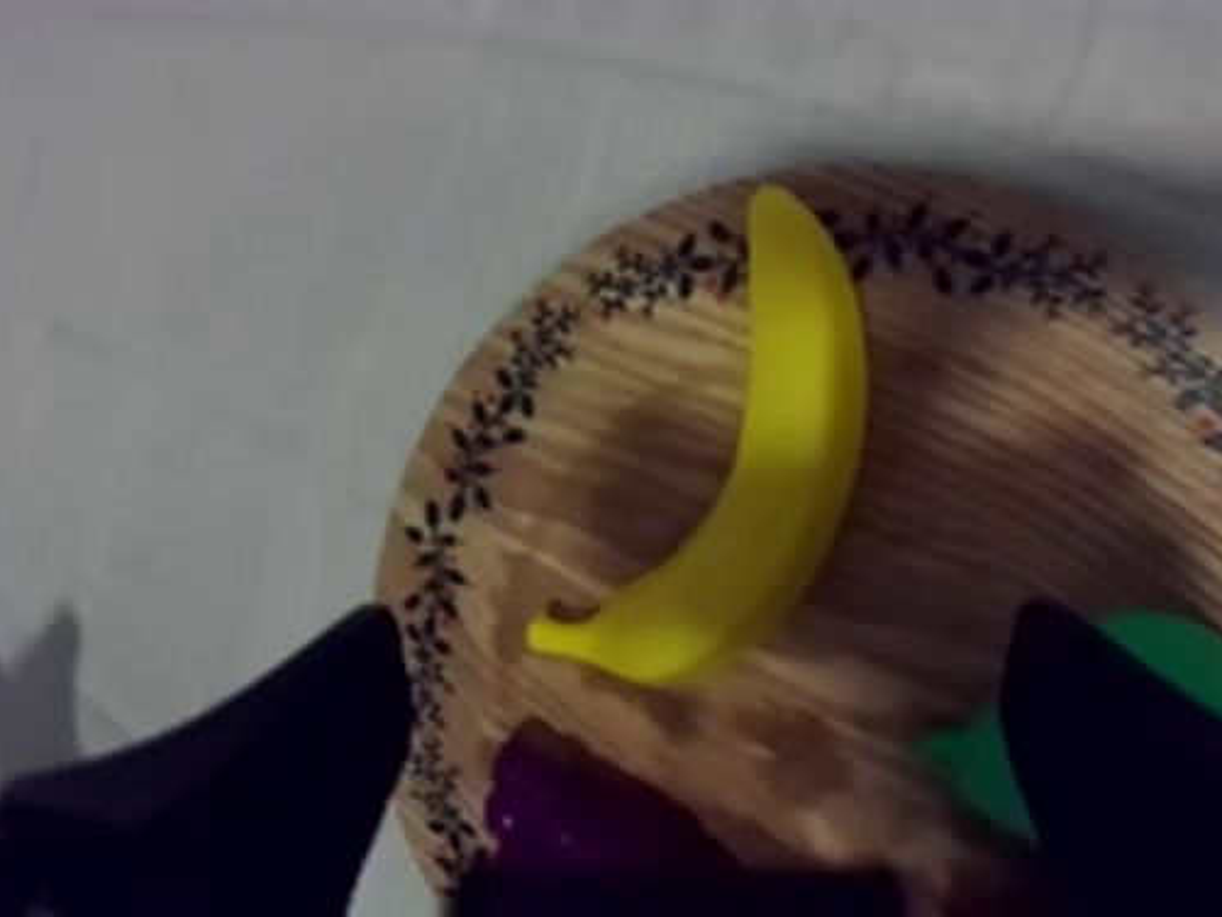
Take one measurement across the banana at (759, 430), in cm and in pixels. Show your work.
True size ~ 12.3 cm
Edge pixels: (632, 679), (843, 269)
Size in pixels = sqrt((843 - 632)**2 + (679 - 269)**2) = 461 px
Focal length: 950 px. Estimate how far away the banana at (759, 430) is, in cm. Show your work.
Distance = focal length * true size / size in pixels = 950 * 12.3 / 461 = 25.3 cm
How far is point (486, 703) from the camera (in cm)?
29.5
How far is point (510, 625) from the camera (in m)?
0.292
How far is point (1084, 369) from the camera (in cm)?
23.6
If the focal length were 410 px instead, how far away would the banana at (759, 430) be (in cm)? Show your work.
Distance = focal length * true size / size in pixels = 410 * 12.3 / 461 = 10.9 cm
